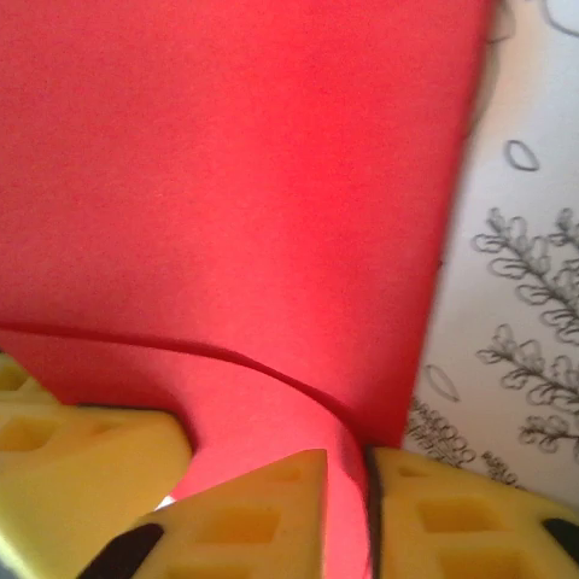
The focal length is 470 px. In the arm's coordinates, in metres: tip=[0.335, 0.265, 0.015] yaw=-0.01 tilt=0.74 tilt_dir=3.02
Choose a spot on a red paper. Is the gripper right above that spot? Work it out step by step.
Red paper: pixel (211, 175)
Spot straight below the gripper: (350, 468)
Error right in the picture ≈ -0.024 m
Error up in the picture ≈ 0.056 m
Picture right, in the arm's axes = (cos(yaw), sin(yaw)) = (cos(-0.01), sin(-0.01)) = (1.000, -0.010)
Picture up, in the arm's axes = (-sin(yaw), cos(yaw)) = (0.010, 1.000)
Move = error right · picture right + error up · picture up = -0.024 · (1.000, -0.010) + 0.056 · (0.010, 1.000) = (-0.023, 0.056) m
Target = tip + move = (0.335, 0.265) + (-0.023, 0.056) = (0.312, 0.321) m
Distance to move = √((-0.023)² + 0.056²) = 0.061 m
Lined up (within 0.02 m)? 0.061 ≥ 0.02, so no
